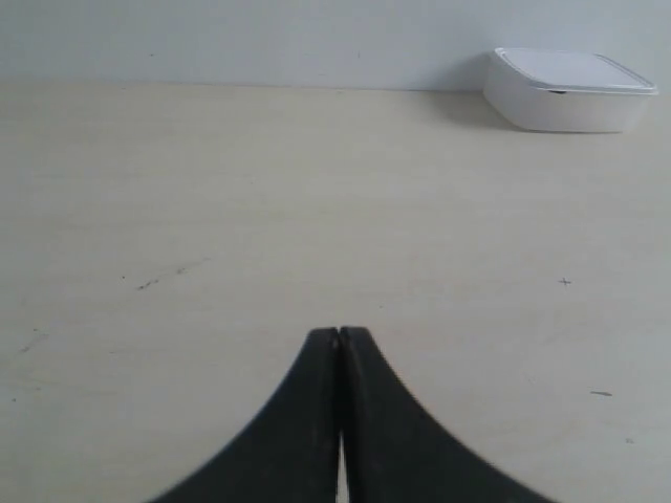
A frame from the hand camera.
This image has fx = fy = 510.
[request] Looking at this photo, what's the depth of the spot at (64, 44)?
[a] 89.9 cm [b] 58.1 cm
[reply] b
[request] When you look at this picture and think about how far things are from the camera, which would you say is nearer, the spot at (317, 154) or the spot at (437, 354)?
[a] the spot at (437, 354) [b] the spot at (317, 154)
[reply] a
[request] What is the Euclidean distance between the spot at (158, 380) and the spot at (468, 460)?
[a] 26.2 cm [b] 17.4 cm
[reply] a
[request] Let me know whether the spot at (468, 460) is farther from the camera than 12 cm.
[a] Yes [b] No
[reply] b
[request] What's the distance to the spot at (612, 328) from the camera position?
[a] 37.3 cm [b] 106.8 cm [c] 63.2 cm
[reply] a
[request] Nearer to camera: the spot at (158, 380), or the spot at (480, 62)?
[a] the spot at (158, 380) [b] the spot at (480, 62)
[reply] a
